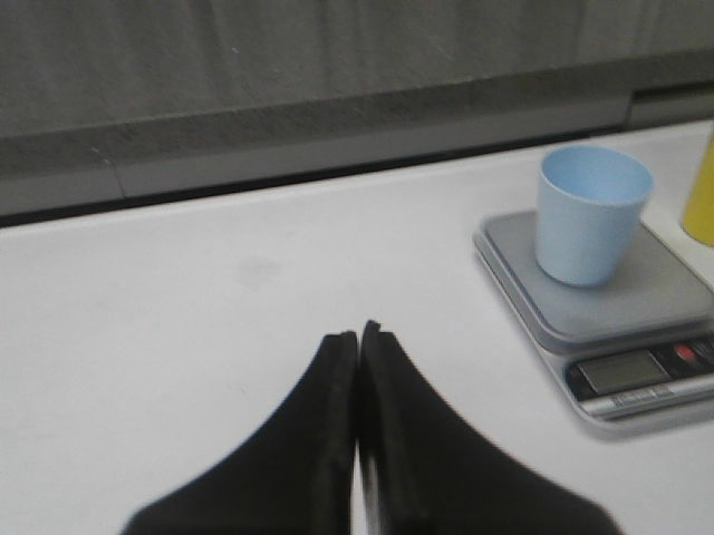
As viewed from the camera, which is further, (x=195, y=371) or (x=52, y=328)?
(x=52, y=328)

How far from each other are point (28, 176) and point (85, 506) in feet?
1.113

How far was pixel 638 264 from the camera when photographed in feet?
1.430

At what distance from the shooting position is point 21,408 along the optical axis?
1.267ft

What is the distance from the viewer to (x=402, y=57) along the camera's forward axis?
0.625 metres

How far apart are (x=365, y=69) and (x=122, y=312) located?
35.0 cm

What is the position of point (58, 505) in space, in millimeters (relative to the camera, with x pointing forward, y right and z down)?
(331, -180, 158)

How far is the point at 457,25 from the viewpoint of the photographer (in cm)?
70.5

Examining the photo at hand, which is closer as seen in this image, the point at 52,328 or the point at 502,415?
the point at 502,415

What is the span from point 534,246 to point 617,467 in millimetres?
177

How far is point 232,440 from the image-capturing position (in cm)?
36.3

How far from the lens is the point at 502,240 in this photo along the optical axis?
46.6cm

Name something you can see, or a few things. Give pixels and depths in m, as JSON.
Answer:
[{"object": "cup", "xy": [591, 213], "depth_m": 0.364}]

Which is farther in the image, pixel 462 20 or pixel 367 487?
pixel 462 20

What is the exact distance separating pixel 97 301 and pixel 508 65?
47.2 centimetres

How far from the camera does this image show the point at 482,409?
1.234 ft

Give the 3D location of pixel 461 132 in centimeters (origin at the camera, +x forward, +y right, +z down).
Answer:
(63.0, 11.9, -12.7)

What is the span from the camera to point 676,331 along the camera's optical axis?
0.398m
